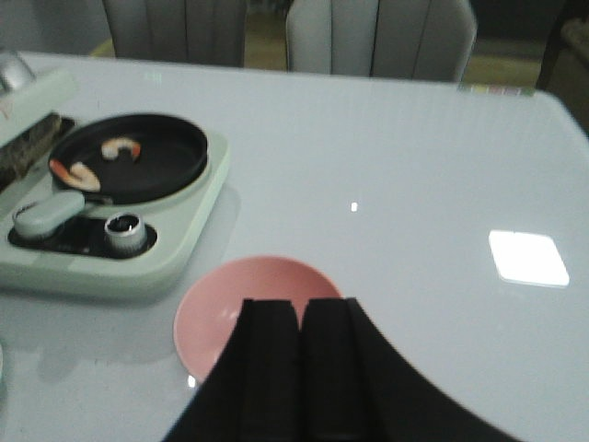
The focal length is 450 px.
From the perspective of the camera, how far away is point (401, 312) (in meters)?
0.428

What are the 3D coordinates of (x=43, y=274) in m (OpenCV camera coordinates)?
(-0.213, 0.055, 0.392)

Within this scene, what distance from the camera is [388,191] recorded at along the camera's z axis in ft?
1.934

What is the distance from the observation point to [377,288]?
17.82 inches

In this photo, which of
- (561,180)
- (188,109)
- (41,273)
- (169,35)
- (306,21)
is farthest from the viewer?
(169,35)

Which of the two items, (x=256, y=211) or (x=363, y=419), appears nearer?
(x=363, y=419)

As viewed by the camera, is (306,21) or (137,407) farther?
(306,21)

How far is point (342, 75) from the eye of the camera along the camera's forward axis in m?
1.284

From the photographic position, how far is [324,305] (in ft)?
0.356

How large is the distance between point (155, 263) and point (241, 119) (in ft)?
1.343

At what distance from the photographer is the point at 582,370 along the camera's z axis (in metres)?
0.380

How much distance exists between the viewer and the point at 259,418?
0.234ft

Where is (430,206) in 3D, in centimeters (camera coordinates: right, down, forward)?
(17.2, -0.4, 56.5)

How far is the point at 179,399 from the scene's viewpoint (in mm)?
355

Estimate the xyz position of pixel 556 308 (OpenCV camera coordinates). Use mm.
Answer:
(251, 93, 435)

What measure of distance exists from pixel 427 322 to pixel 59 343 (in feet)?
1.071

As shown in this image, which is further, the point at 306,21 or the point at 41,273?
the point at 306,21

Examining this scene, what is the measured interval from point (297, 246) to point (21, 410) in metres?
0.286

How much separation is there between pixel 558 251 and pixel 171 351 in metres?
0.416

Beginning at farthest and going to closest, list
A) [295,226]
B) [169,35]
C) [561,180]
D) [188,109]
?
[169,35] → [188,109] → [561,180] → [295,226]

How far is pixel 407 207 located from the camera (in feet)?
1.845

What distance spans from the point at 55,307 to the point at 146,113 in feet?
0.844

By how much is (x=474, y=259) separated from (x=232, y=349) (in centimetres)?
44.9
